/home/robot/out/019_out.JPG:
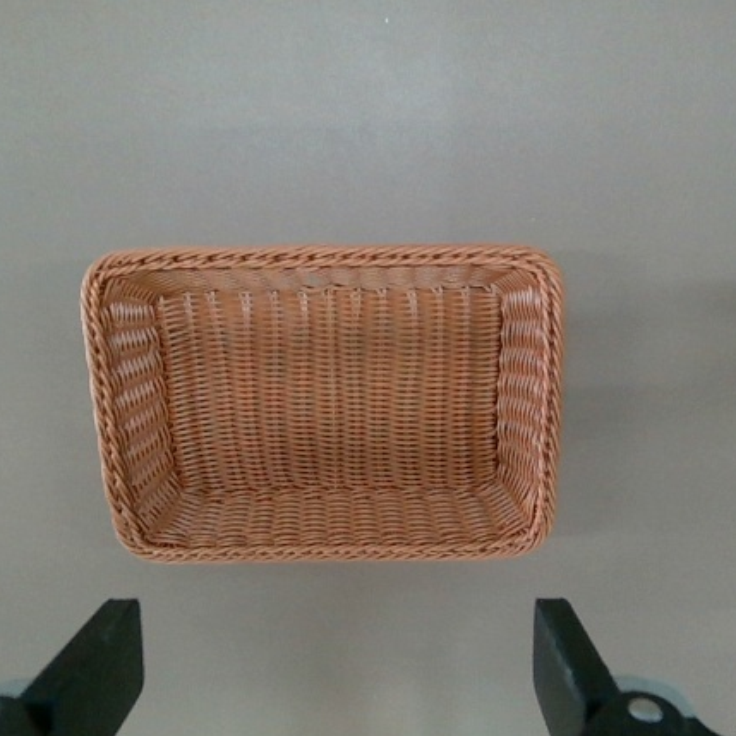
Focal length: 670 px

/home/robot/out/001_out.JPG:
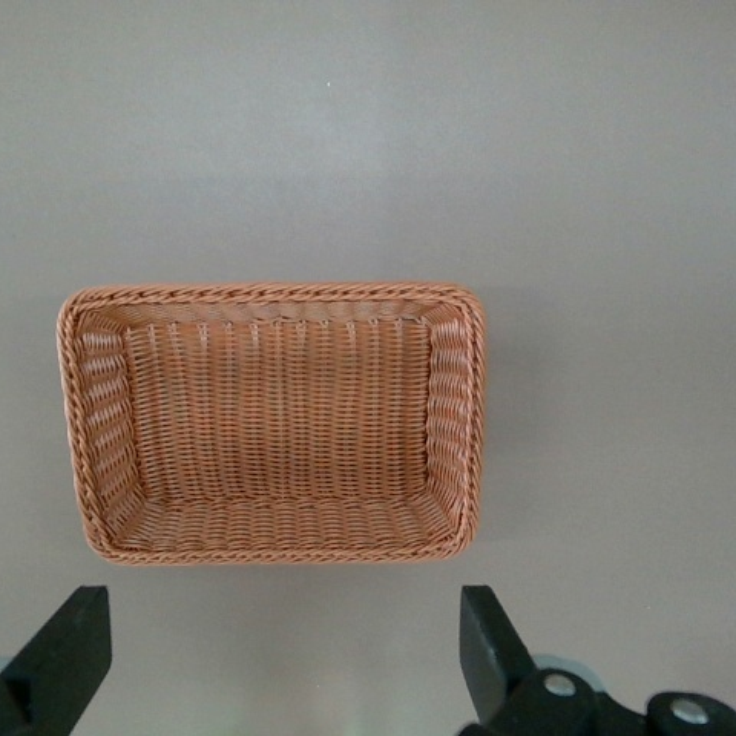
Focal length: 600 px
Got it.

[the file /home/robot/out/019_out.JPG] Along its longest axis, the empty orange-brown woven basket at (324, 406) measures 34.3cm.
